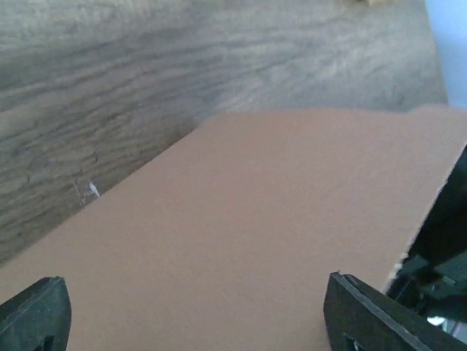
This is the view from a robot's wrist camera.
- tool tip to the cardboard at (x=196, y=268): 0.049 metres
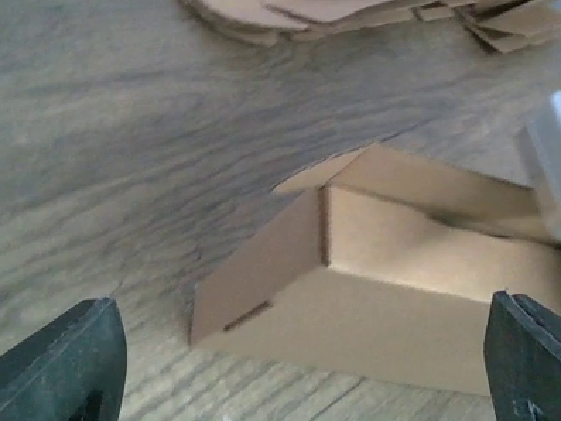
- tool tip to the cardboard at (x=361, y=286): 0.096 metres
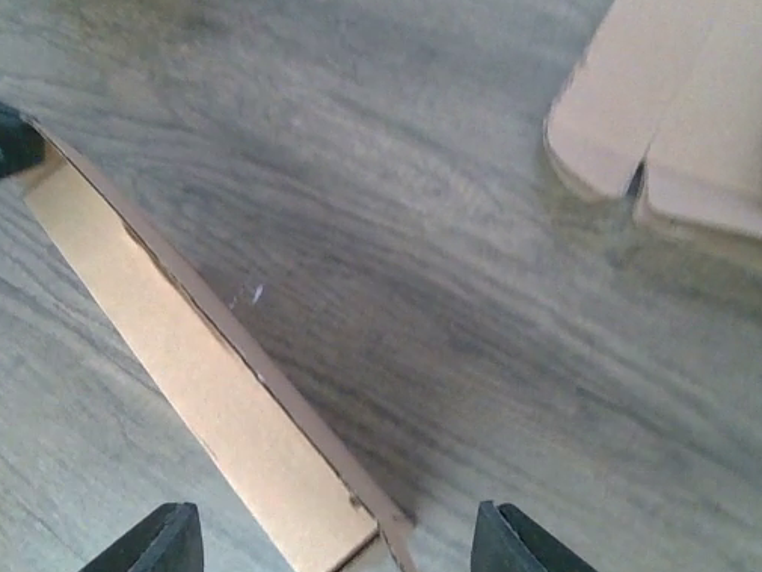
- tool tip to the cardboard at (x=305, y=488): 0.089 metres
